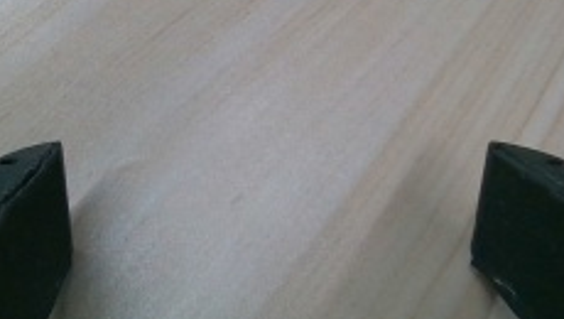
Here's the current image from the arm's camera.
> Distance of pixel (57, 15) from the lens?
4.8in.
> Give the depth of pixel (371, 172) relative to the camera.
4.4in.
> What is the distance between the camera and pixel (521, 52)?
5.2in.
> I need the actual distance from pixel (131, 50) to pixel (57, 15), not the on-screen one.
0.8in.
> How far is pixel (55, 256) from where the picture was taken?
3.2in.
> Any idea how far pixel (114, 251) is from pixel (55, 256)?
0.7in.
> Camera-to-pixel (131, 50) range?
4.7in.
